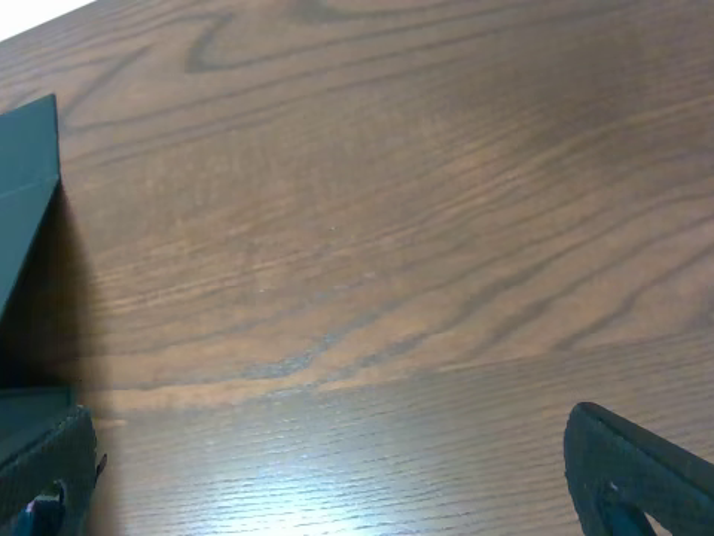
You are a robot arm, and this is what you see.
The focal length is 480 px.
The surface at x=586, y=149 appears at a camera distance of 289 mm.
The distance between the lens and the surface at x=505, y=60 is 308 mm.
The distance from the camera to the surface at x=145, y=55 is 372 mm.
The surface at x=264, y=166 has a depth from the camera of 334 mm.
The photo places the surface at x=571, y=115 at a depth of 294 mm.
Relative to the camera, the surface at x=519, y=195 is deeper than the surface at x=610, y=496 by 213 mm.
